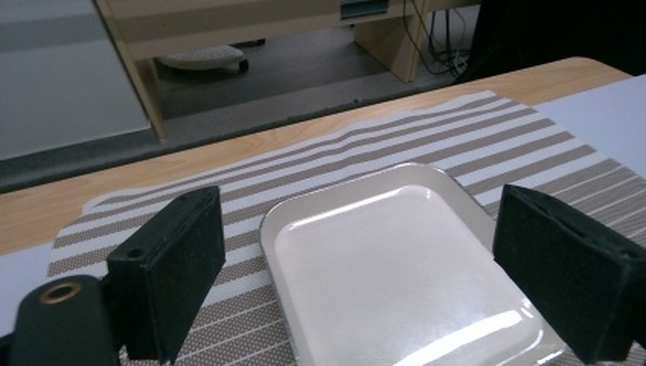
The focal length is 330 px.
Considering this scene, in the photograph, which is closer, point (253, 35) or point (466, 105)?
point (466, 105)

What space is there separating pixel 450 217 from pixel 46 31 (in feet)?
4.036

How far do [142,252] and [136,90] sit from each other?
1.297 meters

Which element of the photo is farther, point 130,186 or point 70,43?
point 70,43

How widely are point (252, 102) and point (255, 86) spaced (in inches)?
5.83

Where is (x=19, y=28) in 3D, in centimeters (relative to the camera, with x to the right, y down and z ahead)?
(-85.5, -43.4, 92.4)

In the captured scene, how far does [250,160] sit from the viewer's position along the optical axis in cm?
31.9

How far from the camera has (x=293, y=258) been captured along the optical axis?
22.1cm

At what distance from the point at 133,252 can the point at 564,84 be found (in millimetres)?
525

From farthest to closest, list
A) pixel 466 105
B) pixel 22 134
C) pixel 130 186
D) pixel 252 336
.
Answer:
pixel 22 134, pixel 466 105, pixel 130 186, pixel 252 336

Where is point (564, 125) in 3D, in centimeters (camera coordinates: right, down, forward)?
(24.0, -5.7, 32.8)

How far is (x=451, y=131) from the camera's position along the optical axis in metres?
0.322

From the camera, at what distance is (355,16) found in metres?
1.305

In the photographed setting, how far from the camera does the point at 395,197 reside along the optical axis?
10.28 inches

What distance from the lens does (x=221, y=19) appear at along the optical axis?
113.1 centimetres

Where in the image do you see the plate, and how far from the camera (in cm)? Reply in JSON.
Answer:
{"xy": [396, 258], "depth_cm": 22.2}

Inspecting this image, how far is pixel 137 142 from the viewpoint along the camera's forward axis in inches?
49.39

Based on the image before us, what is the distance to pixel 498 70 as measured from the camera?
1.324 metres
